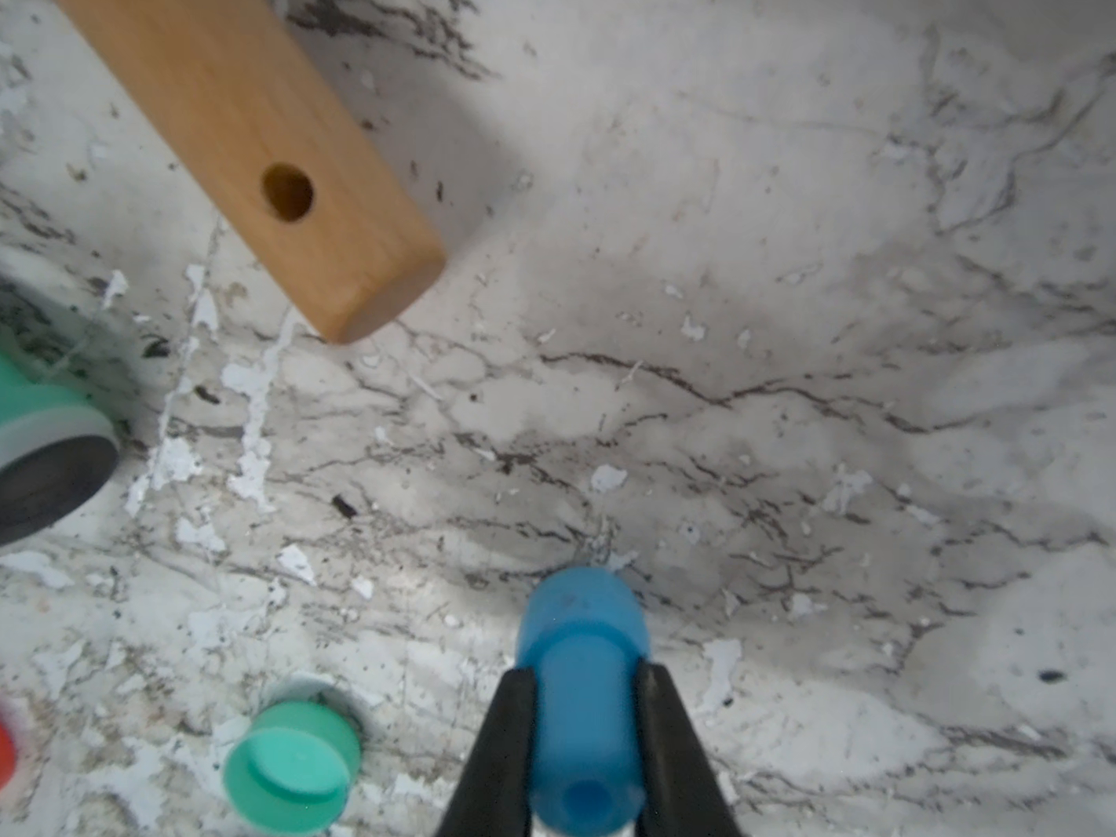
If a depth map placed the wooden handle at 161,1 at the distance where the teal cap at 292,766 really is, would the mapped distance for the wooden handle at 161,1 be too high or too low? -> too high
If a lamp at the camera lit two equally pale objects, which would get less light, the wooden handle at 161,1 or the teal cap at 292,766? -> the teal cap
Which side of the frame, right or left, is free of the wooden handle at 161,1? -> right
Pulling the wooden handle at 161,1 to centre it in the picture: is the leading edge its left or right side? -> right
